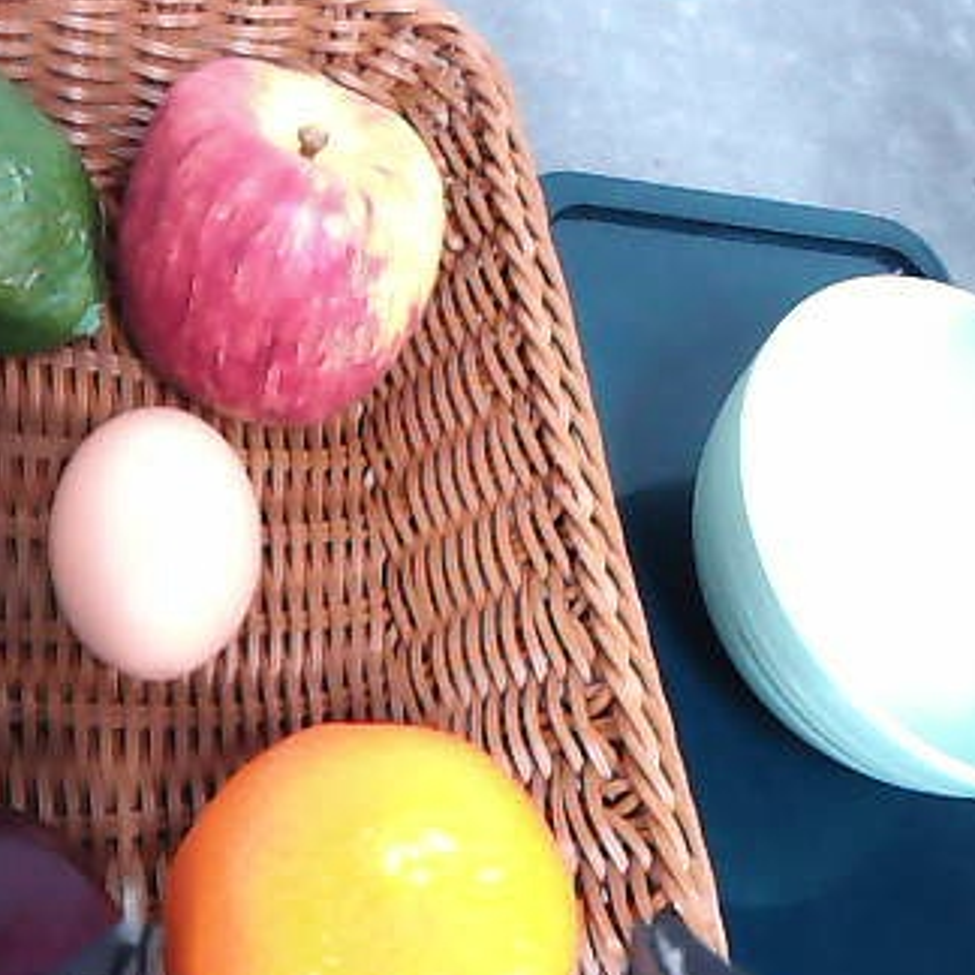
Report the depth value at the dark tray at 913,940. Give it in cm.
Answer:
35.8cm
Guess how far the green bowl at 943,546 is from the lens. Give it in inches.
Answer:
15.6in
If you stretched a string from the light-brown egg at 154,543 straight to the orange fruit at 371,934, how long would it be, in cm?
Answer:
9.0cm
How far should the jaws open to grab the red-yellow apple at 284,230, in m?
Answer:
0.068m
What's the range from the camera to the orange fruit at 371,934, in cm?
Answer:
23.5cm
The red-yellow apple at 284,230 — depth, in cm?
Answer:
27.7cm
